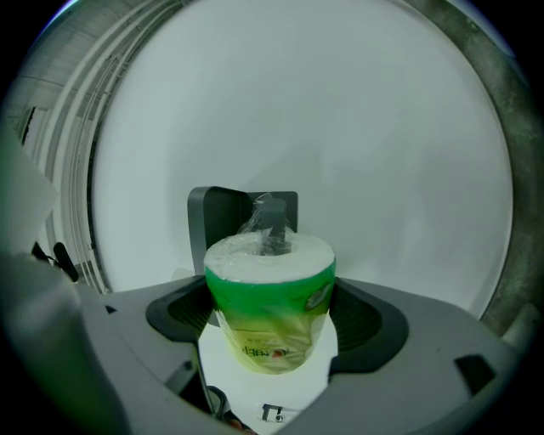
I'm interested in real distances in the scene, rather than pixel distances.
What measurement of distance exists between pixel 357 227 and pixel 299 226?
8.6 centimetres

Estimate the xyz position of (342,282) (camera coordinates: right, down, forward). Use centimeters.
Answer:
(4.1, 3.9, 6.2)

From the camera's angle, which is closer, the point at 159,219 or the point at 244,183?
the point at 244,183

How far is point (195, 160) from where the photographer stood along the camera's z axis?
214 millimetres

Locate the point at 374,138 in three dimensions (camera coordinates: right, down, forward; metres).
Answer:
(0.157, -0.113, 0.144)

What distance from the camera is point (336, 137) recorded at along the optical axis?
0.158 m

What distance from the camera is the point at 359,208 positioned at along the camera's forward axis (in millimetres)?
162

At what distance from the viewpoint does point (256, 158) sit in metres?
0.188

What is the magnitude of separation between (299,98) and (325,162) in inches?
4.59

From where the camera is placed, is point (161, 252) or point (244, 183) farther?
point (161, 252)

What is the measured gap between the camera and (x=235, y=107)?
18.7cm

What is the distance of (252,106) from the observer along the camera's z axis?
7.11 inches

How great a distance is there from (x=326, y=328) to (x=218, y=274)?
261 mm

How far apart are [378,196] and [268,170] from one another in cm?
16.9

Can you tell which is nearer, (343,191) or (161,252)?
(343,191)

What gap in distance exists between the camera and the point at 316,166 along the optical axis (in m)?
0.170

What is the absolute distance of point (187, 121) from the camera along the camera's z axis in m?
0.214

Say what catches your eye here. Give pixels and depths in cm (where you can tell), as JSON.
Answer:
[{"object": "dark grey wall holder", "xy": [209, 223], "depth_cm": 11.4}, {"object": "green-wrapped white toilet paper roll", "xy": [269, 277]}]
